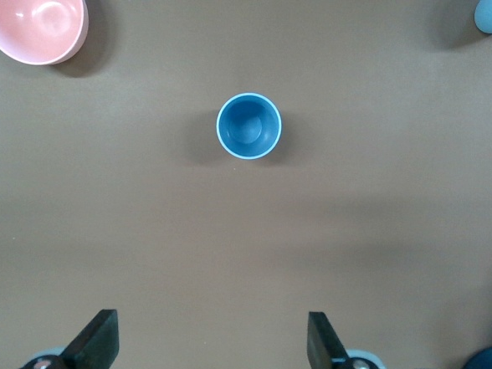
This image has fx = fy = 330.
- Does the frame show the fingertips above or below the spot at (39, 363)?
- In the frame, the fingertips are above the spot at (39, 363).
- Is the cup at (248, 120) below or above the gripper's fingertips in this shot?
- In the shot, the cup at (248, 120) is above the gripper's fingertips.
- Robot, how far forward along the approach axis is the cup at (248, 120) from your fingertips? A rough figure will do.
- 14 in in the pointing direction.
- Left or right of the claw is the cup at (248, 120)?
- Hmm, right.
